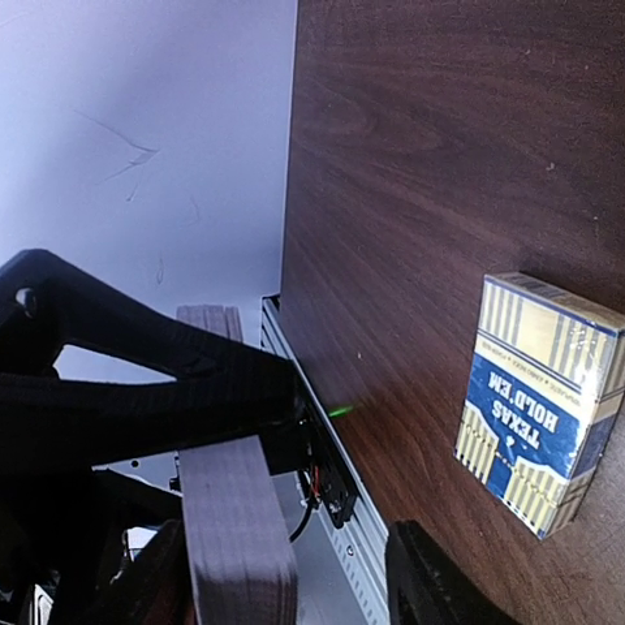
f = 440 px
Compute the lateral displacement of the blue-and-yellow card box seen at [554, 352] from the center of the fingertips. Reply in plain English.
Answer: About 9.1 cm right.
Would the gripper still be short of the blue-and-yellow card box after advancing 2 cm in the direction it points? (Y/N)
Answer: Y
